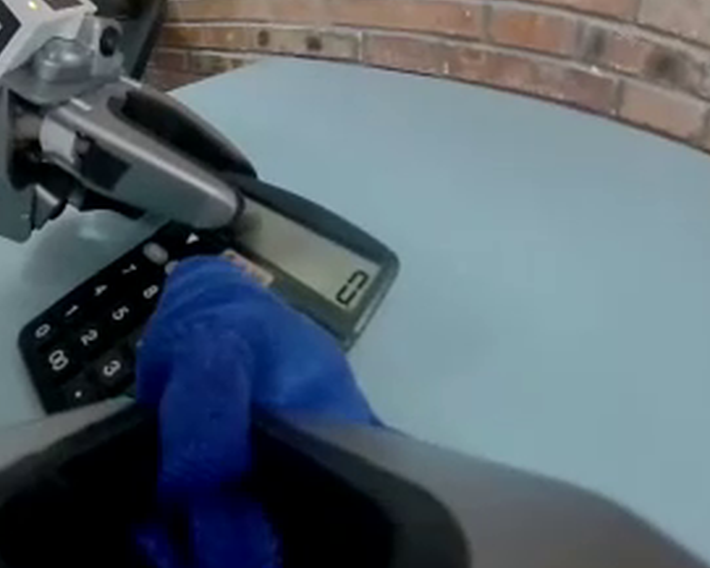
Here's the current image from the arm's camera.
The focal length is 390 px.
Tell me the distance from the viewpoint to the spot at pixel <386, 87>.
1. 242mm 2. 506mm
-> 2
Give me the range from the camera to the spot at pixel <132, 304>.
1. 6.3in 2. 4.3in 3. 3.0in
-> 1
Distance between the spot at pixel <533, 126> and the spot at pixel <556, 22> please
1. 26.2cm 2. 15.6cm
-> 2
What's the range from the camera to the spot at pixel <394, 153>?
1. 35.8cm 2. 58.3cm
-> 1
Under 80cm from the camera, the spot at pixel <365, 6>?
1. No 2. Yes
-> 2
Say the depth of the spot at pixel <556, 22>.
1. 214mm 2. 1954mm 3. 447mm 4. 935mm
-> 3
